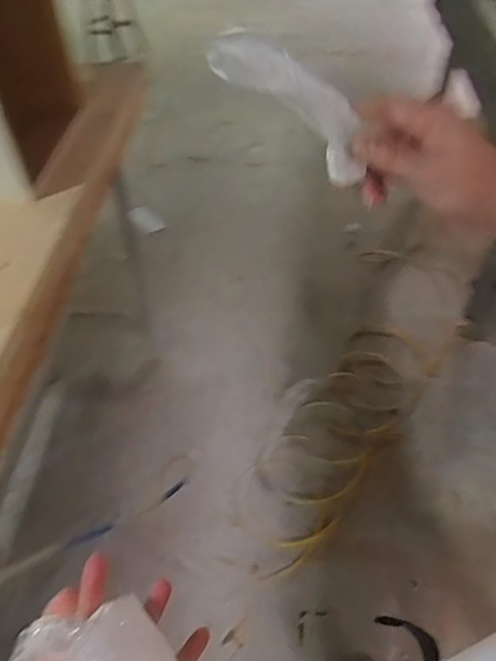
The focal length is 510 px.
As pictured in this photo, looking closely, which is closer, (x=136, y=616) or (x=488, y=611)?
(x=136, y=616)

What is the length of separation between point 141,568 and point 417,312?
1329 millimetres

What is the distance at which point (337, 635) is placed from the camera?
119.3 centimetres

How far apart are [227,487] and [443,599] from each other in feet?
2.00

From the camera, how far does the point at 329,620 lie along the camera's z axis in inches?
47.73

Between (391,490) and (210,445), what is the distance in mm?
559

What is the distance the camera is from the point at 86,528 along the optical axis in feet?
4.62

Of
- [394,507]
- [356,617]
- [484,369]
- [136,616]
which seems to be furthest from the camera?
[484,369]

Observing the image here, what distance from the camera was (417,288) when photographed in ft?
6.37

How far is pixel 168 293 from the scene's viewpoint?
1.79 meters

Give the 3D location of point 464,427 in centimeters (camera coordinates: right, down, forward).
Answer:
(66.3, 29.7, 154.9)

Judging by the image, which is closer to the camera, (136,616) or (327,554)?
(136,616)

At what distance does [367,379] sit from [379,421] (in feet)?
0.50

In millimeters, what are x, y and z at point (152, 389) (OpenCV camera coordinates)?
(-313, 192, 1654)

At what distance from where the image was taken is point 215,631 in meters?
1.25

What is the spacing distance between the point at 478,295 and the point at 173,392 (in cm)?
107.8

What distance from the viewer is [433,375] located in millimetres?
1660

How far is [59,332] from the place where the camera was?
69.27 inches

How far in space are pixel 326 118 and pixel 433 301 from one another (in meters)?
1.70

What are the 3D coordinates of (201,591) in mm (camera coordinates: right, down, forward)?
(-120, 673, 1301)

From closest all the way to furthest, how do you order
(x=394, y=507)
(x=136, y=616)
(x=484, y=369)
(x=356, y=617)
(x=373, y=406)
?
(x=136, y=616), (x=356, y=617), (x=394, y=507), (x=373, y=406), (x=484, y=369)

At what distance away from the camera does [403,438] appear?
5.078 feet

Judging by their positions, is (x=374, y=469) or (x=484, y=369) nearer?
(x=374, y=469)
